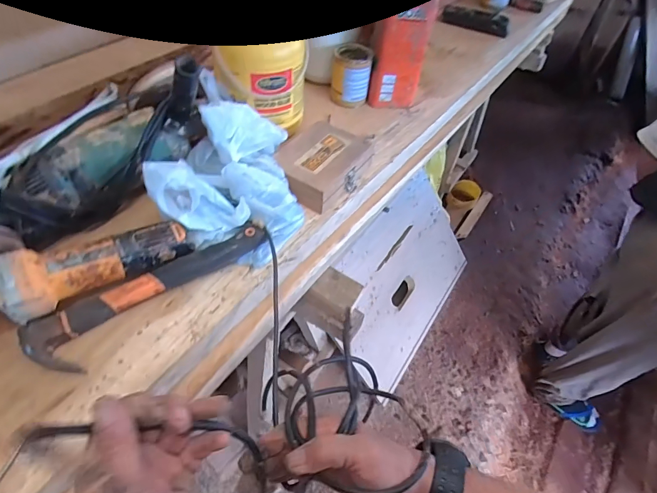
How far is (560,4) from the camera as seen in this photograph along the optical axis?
50.53 inches

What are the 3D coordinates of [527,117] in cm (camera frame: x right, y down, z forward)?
(106.2, -68.5, 204.7)

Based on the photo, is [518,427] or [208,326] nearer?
[208,326]

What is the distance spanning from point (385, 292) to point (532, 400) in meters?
0.711

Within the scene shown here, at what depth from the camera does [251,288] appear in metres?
0.548

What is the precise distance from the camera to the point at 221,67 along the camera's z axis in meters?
0.623

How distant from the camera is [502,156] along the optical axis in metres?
2.041

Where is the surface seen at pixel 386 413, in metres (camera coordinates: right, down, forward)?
(0.202, 0.581, 1.339)

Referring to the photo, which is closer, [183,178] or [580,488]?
[183,178]

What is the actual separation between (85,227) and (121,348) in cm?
21.5

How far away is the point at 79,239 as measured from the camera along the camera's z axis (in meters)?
0.565

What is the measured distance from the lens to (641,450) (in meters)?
1.340

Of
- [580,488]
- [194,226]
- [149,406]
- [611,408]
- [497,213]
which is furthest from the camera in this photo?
[497,213]

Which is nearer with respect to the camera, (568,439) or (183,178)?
(183,178)

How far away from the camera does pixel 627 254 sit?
102.2 cm

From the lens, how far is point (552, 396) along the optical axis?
1393 millimetres

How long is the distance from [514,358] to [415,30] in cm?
129.3

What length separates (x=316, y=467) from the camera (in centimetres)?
31.1

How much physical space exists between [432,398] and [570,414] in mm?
515

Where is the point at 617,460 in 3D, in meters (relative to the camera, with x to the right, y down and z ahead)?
(1.008, 0.748, 1.340)

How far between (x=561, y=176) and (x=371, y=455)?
2199 millimetres

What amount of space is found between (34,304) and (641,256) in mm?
1251

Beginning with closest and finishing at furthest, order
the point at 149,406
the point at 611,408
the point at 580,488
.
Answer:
the point at 149,406, the point at 580,488, the point at 611,408
